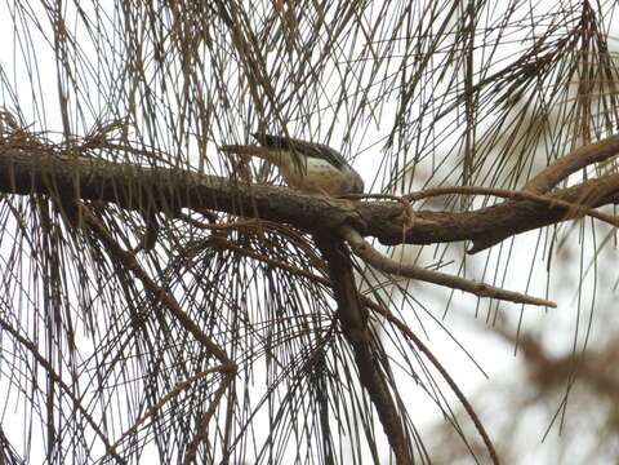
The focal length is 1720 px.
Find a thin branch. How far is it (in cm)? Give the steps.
Pixel: (431, 275)
Opposite edges: (341, 234), (555, 306)
Size in pixels = sqrt((555 - 341)^2 + (306 - 234)^2) = 226 px
Physical size: about 14.9 cm
Distance = focal length * physical size / size in pixels = 1720 * 14.9 / 226 = 113.4 cm
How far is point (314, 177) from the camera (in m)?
1.570
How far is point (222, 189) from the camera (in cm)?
120.1
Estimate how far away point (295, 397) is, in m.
1.318
